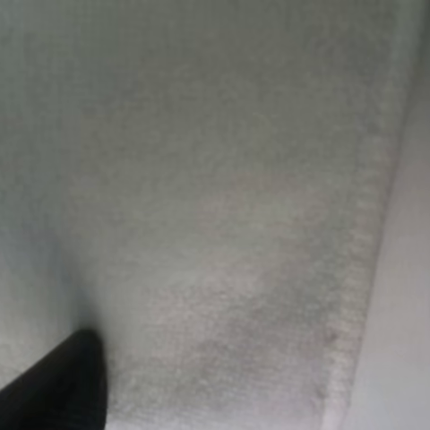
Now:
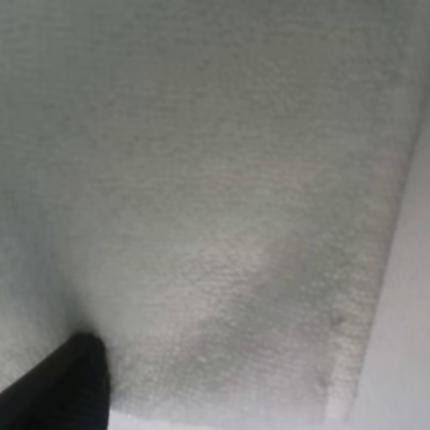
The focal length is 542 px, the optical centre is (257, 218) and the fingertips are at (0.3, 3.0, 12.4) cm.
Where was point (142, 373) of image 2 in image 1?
[147, 394]
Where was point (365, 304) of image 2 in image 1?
[355, 322]
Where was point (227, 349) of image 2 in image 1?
[227, 371]
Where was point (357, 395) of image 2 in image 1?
[351, 404]
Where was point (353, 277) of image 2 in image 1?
[343, 298]
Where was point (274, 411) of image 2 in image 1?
[276, 424]
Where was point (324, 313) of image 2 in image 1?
[319, 331]
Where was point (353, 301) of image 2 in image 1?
[344, 320]
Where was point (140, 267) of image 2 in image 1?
[144, 291]
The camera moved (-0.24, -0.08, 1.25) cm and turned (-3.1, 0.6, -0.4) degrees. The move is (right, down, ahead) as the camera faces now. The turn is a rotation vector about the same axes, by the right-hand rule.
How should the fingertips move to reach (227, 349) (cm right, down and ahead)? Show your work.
In image 1: (227, 371)
Lens distortion: small
With the camera's turn undone = (227, 371) rotated by (3.1, -0.6, 0.4) degrees = (221, 340)
Shift in y = 340 - 349 = -9 px, too small to triangulate
Depth ~ 11.6 cm
Right of the camera = (x - centre x) * depth / focal length = (227 - 257) * 11.6 / 542 = -0.6 cm
Down from the camera = (y - centre y) * depth / focal length = (349 - 218) * 11.6 / 542 = 2.8 cm
From the fingertips = (right, down, depth) - fingertips = (-0.6, 2.8, 11.6) - (0.3, 3.0, 12.4) = (-0.9, -0.2, -0.8) cm
Between the fingers? yes
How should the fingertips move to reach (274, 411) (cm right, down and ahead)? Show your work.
In image 1: (276, 424)
Lens distortion: small
With the camera's turn undone = (276, 424) rotated by (3.1, -0.6, 0.4) degrees = (269, 391)
Shift in y = 391 - 411 = -20 px
Pixels from centre = 391 - 218 = 173 px
Depth = (focal length * move down - pixels from centre * move ahead) / shift = (542 * (-0.08) - 173 * 1.25) / (-20) = (-43.36 - 216.25) / (-20) = -259.61 / (-20) = 13.0 cm
Right of the camera = (x - centre x) * depth / focal length = (274 - 257) * 13.0 / 542 = 0.4 cm
Down from the camera = (y - centre y) * depth / focal length = (411 - 218) * 13.0 / 542 = 4.6 cm
From the fingertips = (right, down, depth) - fingertips = (0.4, 4.6, 13.0) - (0.3, 3.0, 12.4) = (0.1, 1.6, 0.6) cm
Between the fingers? maybe
